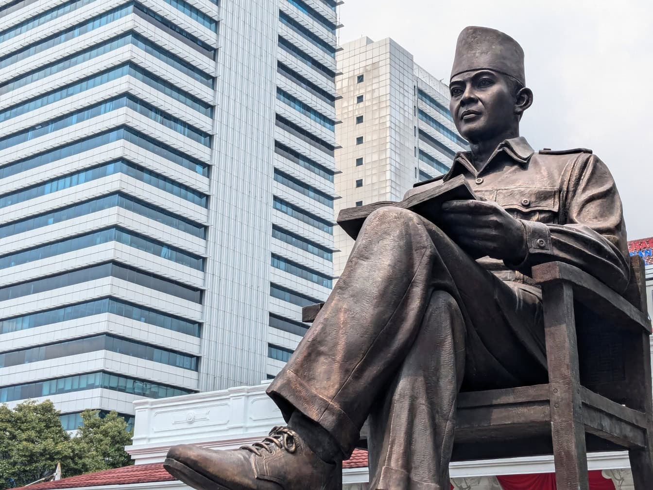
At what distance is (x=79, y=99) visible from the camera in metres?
54.4

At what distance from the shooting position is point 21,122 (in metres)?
56.8

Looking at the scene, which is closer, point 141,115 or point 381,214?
point 381,214

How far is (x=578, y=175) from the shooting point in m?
3.52

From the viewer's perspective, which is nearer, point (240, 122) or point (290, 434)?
point (290, 434)

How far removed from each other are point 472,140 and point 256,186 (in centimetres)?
5621

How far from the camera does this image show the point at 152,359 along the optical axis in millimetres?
51188

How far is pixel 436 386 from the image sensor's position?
2.68 metres

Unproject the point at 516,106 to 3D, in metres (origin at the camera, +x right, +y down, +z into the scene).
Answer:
(0.80, -0.58, 3.78)

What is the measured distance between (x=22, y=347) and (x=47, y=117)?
14.3m

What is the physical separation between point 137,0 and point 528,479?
46936 millimetres

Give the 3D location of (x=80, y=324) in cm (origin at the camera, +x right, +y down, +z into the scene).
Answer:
(-1367, 441, 4981)

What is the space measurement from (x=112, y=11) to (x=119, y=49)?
2987mm

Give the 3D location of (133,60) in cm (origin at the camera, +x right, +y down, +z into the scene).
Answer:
(-1145, -1096, 5319)

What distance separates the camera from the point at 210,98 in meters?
57.4

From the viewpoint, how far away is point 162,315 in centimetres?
5238

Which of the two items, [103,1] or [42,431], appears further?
[103,1]

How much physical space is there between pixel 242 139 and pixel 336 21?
17.2 meters

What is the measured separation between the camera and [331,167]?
68.3 metres

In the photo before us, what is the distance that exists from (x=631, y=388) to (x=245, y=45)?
60004 millimetres

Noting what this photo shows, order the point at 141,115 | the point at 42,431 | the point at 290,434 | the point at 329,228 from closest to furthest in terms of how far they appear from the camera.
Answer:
the point at 290,434 → the point at 42,431 → the point at 141,115 → the point at 329,228

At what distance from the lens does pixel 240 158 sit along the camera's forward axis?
59.0 metres

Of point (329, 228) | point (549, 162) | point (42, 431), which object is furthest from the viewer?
point (329, 228)
